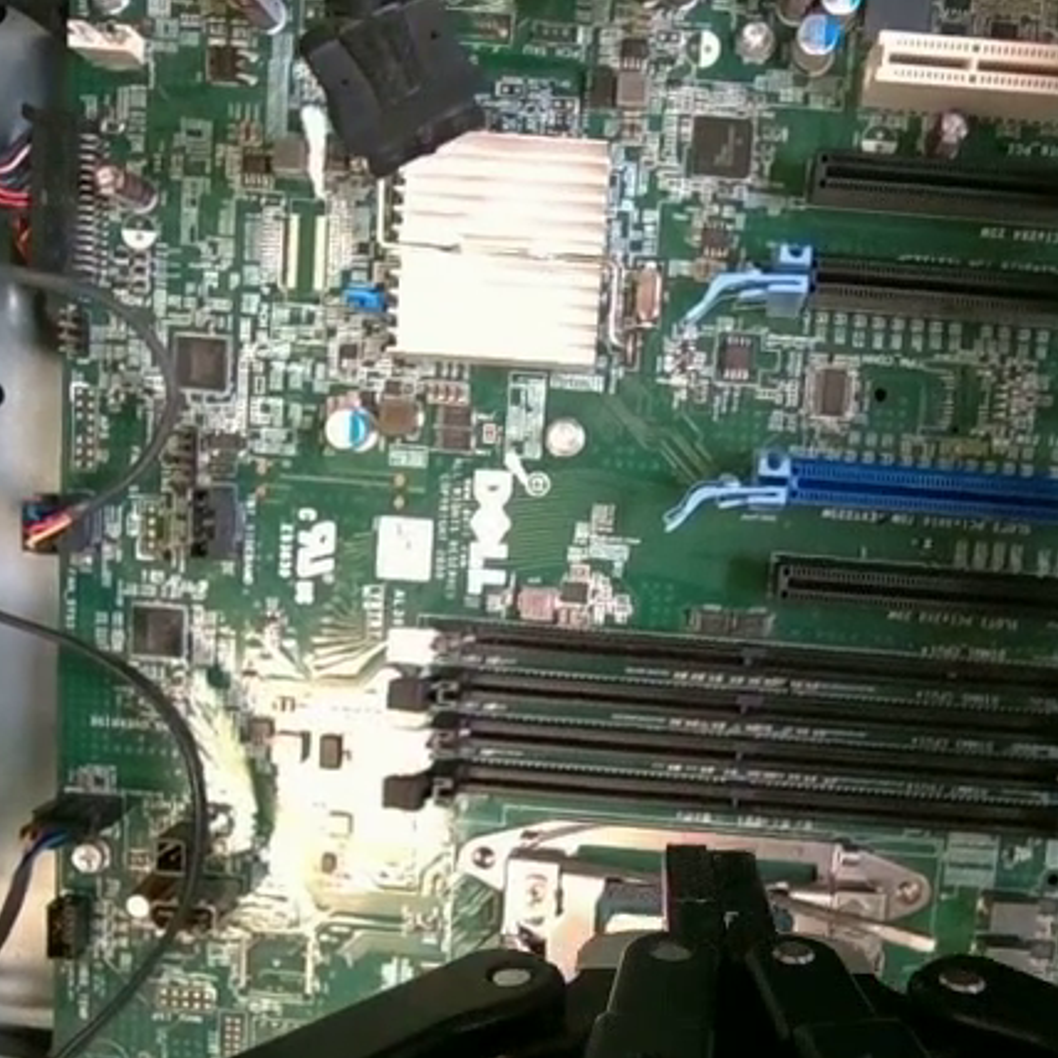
Input: How wide must the gripper open to fit around the finned heatsink seen at (501, 216) (centimetres)? Tell me briefly.
Output: I'd estimate 4.2 cm.
Input: Determine the distance from the finned heatsink seen at (501, 216) to the motherboard seen at (838, 449). I need it in centimetres. Tell me briefly.
Output: They're about 8.3 cm apart.
